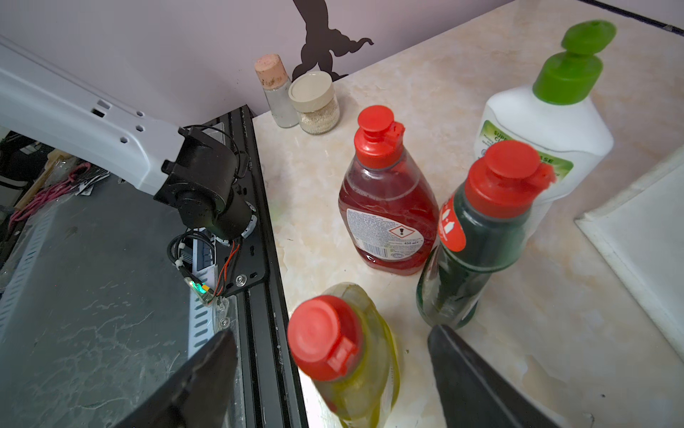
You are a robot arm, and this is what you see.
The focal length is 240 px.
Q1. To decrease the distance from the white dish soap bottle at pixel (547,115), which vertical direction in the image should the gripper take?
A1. Up.

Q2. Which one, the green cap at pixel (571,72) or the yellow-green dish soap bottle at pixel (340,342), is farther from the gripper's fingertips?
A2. The green cap.

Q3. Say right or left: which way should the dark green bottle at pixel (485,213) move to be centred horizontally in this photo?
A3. Left.

